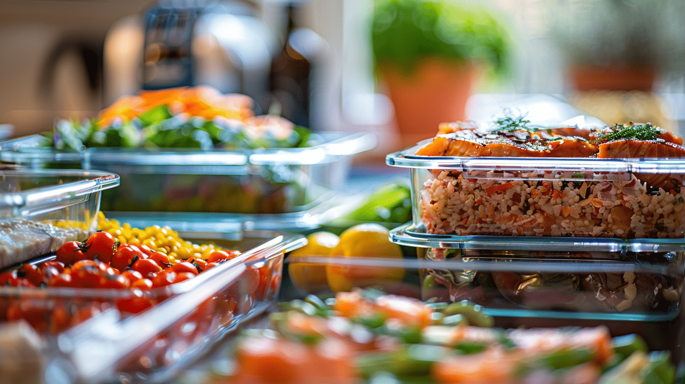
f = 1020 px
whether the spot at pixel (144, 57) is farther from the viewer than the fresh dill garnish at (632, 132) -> Yes
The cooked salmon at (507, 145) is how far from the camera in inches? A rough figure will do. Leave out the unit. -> 24
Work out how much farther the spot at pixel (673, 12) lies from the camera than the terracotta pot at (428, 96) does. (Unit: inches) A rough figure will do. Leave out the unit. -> 12
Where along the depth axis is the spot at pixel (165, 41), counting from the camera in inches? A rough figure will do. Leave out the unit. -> 45
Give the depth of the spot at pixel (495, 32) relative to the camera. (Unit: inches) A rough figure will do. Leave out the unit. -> 42
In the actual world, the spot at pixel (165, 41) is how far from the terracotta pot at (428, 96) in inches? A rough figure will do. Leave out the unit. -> 12
